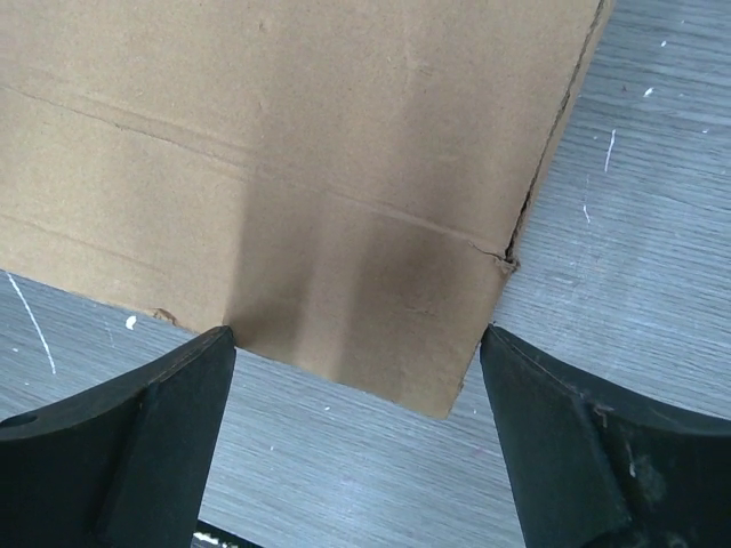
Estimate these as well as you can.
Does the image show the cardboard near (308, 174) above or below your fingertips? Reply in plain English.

The cardboard near (308, 174) appears above the fingertips in the image.

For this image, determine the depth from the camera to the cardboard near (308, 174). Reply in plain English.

Along the camera's viewing axis, the cardboard near (308, 174) is 0.128 m out.

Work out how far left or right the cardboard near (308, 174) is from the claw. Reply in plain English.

The lateral move that lines the hand up with the cardboard near (308, 174) is 0.012 m left.

